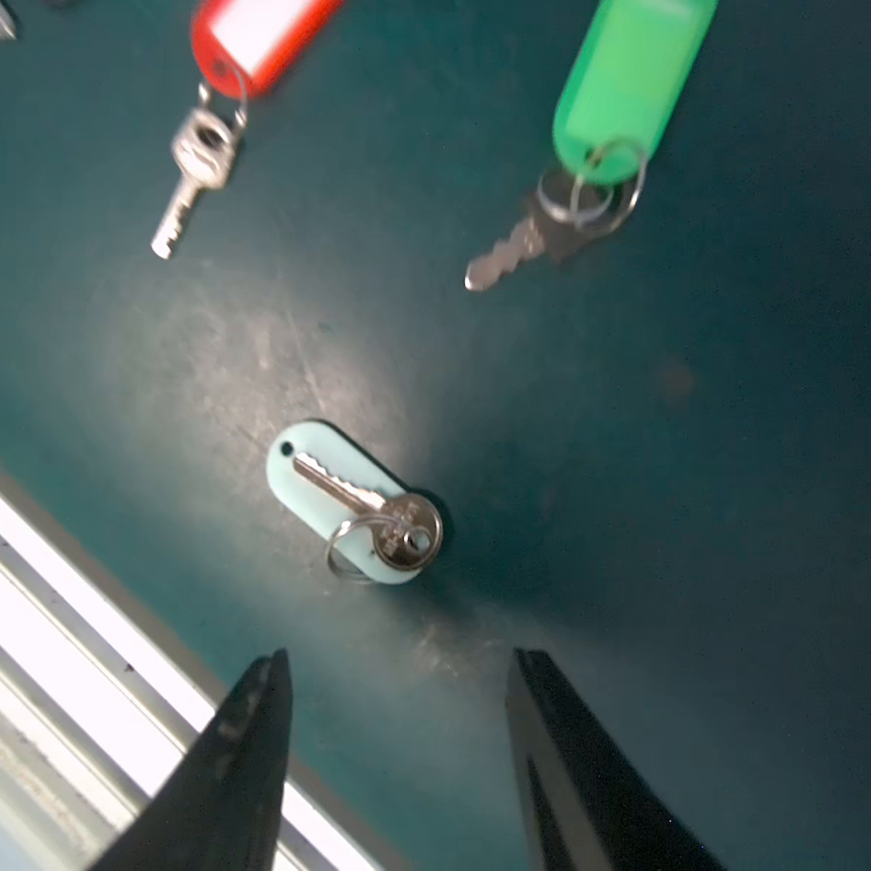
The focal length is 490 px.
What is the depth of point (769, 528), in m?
0.120
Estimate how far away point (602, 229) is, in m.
0.117
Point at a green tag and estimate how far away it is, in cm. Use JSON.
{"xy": [641, 43], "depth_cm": 10.7}
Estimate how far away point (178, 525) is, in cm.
14.3
